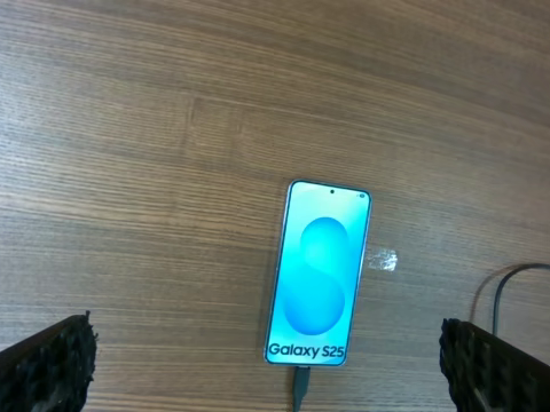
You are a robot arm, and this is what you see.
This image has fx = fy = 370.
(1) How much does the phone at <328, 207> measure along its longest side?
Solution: Looks like 14.5 centimeters.
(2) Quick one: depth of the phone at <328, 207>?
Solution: Depth: 29.4 centimeters.
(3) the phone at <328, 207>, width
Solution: Around 6.9 centimeters, I'd say.
